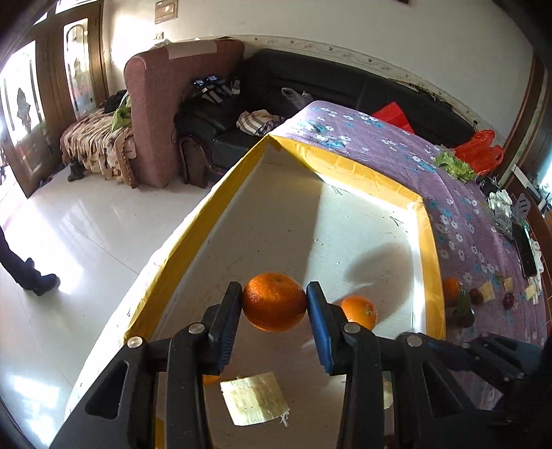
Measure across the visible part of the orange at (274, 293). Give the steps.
Physical size ~ 3.2 cm
Endpoints: (274, 272), (274, 332)
Apparent size = 332 - 272 = 60 px
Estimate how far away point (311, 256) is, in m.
0.195
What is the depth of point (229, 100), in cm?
103.6
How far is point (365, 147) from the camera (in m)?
0.378
